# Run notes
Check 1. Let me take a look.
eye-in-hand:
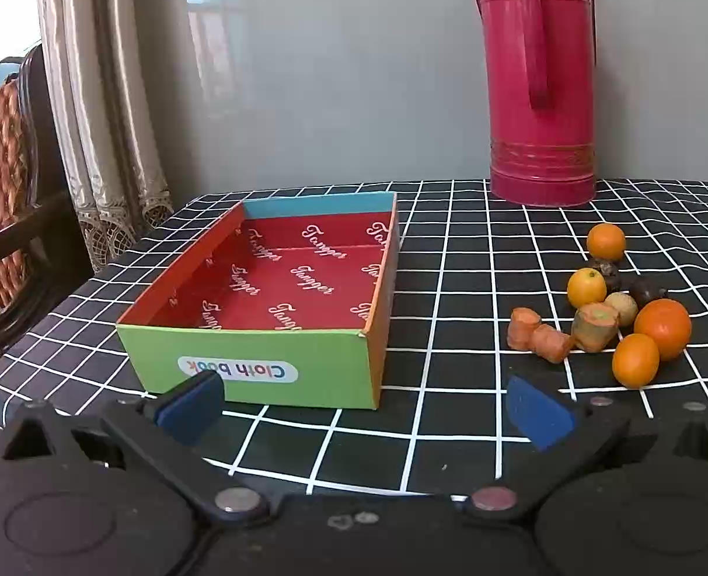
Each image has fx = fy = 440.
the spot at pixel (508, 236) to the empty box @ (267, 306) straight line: 247 millimetres.
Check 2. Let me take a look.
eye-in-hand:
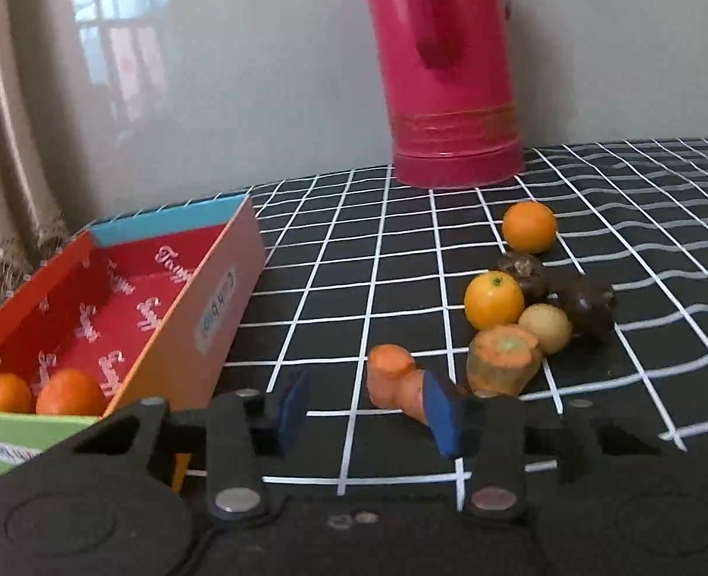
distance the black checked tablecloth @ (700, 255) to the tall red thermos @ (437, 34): 271 millimetres.
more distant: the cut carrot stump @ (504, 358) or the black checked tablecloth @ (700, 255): The black checked tablecloth.
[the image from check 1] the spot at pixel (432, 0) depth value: 512 millimetres.
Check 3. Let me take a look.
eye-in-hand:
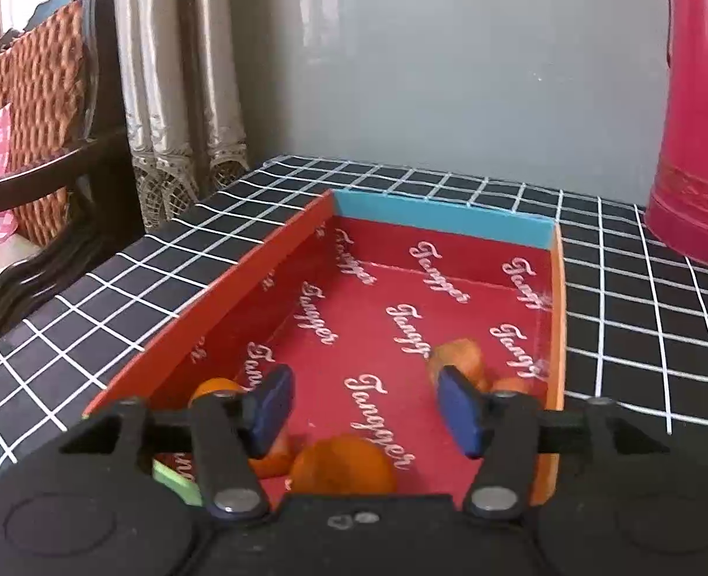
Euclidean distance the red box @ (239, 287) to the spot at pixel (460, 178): 342 millimetres.
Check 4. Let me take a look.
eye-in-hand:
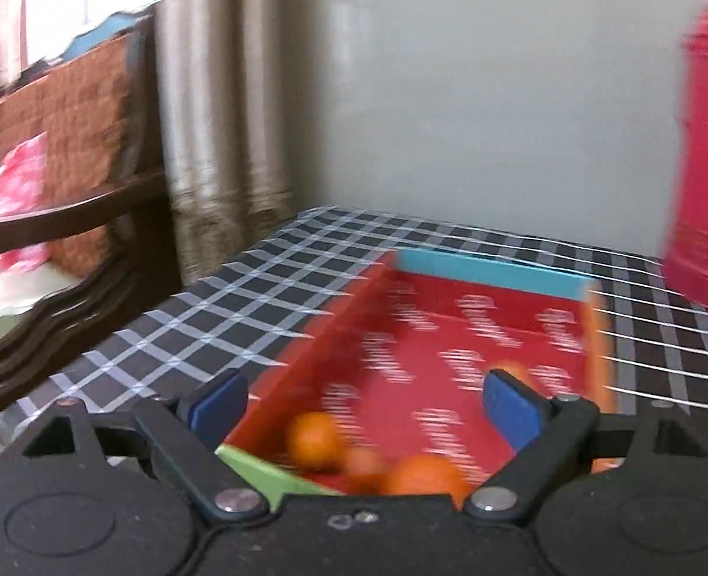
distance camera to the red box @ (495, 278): 324 millimetres.
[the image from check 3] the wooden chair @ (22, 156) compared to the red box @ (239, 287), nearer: The red box.
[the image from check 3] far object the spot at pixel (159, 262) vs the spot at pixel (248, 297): The spot at pixel (159, 262).
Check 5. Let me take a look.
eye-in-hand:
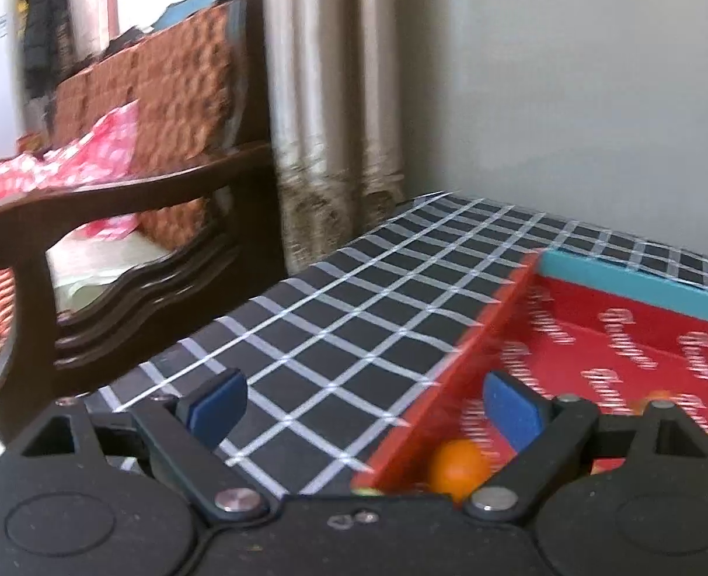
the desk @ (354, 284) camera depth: 383 millimetres.
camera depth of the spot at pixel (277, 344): 312 millimetres.
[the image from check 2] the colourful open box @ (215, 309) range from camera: 231 millimetres.
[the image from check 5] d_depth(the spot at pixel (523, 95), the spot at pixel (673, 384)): 262 millimetres.
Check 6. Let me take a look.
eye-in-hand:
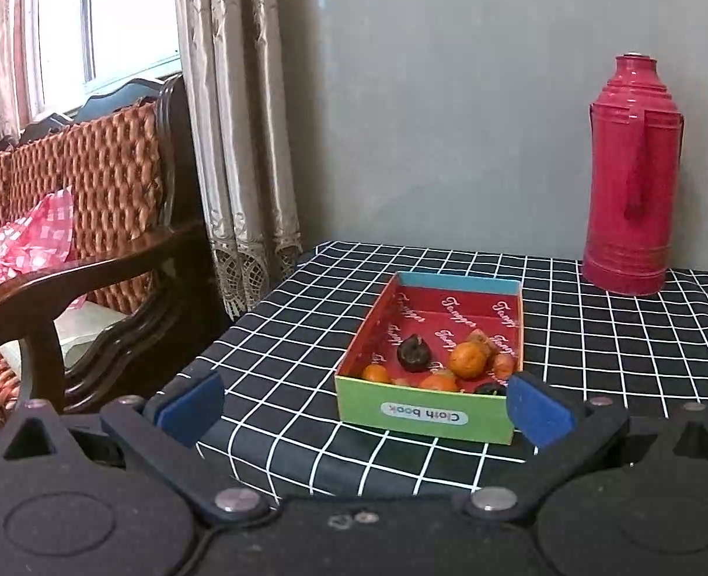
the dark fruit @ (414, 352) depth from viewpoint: 452 millimetres.
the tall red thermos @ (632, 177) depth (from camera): 470 millimetres.
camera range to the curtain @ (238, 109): 705 millimetres.
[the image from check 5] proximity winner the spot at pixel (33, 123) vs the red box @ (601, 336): The red box @ (601, 336).
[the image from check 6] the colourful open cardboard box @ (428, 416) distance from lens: 357 millimetres.
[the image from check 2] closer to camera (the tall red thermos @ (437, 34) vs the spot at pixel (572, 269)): The spot at pixel (572, 269).
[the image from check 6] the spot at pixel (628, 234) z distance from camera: 527 millimetres.
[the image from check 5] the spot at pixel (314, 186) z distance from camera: 585 millimetres.
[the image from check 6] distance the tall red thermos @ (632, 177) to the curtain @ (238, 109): 639 millimetres.
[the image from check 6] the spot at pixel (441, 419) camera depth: 355 millimetres.
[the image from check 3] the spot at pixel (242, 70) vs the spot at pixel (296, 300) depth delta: 309 millimetres.
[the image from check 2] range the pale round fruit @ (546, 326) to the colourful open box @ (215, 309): 169 millimetres.
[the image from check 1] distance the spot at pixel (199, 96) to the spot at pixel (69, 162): 253 millimetres.
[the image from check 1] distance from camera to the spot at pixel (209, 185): 732 millimetres.
